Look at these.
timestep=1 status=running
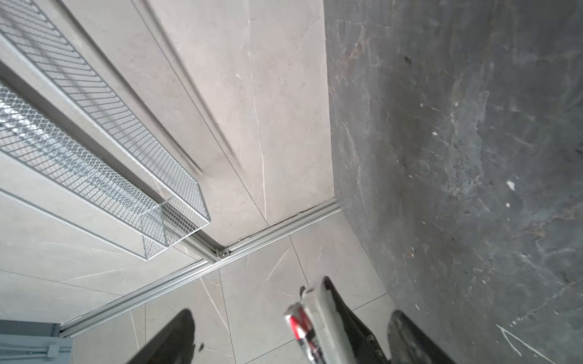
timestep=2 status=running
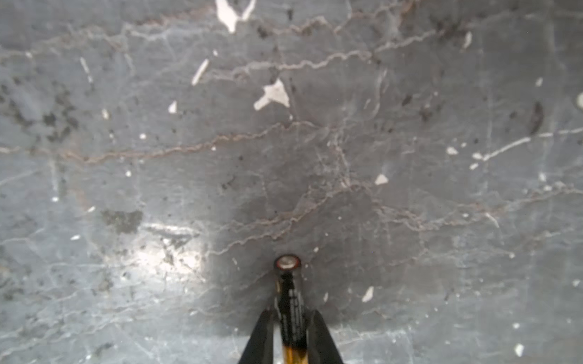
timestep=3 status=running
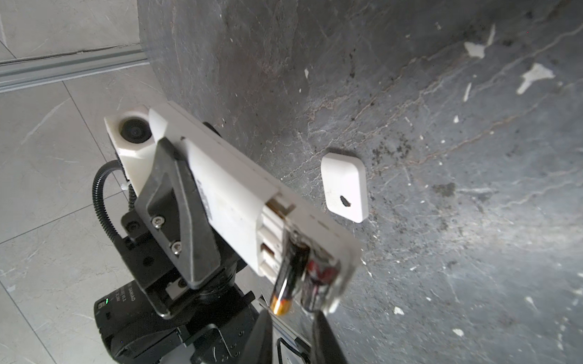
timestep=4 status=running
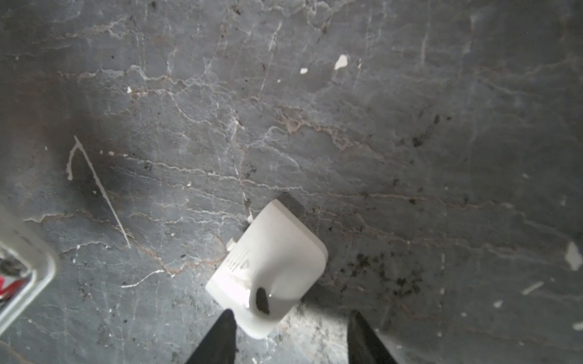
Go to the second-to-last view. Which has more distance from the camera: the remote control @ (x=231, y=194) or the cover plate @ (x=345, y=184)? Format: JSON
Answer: {"result": "cover plate"}
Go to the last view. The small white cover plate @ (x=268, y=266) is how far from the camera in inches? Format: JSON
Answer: {"result_in": 4}
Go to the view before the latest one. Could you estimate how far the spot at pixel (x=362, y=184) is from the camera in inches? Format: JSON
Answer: {"result_in": 7}
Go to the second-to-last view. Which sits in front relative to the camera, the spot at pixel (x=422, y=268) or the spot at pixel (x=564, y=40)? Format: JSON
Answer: {"result": "spot at pixel (x=564, y=40)"}
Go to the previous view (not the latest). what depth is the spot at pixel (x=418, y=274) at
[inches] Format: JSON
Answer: {"result_in": 7}
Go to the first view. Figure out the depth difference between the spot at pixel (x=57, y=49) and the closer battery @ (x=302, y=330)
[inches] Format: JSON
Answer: {"result_in": 6}
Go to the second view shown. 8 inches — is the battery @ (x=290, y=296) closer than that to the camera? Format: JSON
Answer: {"result": true}
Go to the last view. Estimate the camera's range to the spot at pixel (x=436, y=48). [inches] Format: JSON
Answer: {"result_in": 4}
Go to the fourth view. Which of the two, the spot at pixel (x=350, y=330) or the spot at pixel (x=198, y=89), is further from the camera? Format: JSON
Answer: {"result": "spot at pixel (x=198, y=89)"}
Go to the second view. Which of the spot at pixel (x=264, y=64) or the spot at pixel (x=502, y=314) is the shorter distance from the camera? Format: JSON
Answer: {"result": "spot at pixel (x=264, y=64)"}
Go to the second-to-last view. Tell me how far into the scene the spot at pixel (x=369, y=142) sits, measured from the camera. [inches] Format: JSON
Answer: {"result_in": 7}
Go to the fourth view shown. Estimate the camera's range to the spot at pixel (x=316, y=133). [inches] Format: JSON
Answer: {"result_in": 4}
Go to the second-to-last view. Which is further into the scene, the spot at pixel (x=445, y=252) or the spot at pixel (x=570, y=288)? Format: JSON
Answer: {"result": "spot at pixel (x=445, y=252)"}
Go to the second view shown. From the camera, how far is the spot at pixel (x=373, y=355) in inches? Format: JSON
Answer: {"result_in": 4}
